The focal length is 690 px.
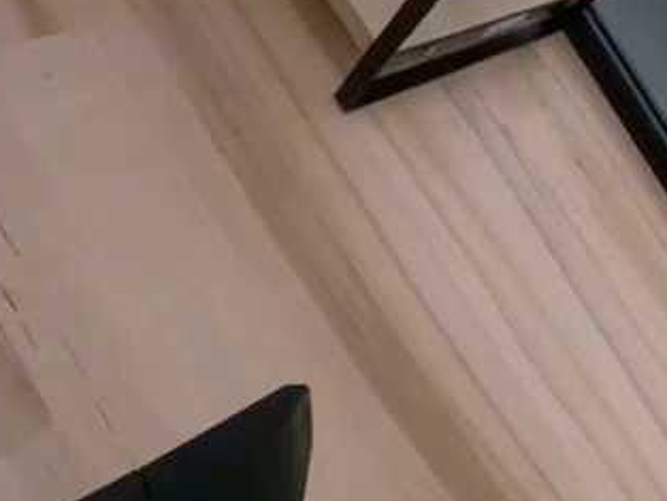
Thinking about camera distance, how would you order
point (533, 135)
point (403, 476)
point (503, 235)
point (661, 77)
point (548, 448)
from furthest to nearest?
point (661, 77) > point (533, 135) > point (503, 235) > point (548, 448) > point (403, 476)

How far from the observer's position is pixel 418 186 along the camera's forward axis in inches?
14.16

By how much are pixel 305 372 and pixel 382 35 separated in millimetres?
152

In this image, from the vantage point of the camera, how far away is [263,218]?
0.32 meters

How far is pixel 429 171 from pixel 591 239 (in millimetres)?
116

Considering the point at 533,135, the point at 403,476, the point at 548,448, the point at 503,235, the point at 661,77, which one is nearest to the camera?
the point at 403,476

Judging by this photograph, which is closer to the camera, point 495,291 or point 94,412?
point 94,412

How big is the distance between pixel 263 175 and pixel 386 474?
14.4 cm

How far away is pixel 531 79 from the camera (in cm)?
43.2

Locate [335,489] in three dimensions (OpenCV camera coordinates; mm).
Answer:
(2, 98, 281)

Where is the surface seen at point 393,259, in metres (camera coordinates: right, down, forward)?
(0.030, 0.004, 0.336)

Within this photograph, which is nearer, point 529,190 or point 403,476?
point 403,476

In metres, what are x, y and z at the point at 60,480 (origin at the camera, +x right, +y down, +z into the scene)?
(-0.091, 0.078, 0.246)

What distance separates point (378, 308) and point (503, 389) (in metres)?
0.08

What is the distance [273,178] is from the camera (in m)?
0.33

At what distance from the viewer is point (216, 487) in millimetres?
73

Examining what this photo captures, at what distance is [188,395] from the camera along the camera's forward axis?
27.3cm

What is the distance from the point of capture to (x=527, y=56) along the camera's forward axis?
43.8cm

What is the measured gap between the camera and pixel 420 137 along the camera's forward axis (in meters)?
0.37

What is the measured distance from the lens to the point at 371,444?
0.30 m

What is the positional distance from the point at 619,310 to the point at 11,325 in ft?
1.01

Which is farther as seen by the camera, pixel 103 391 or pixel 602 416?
pixel 602 416

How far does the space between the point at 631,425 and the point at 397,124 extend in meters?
0.21
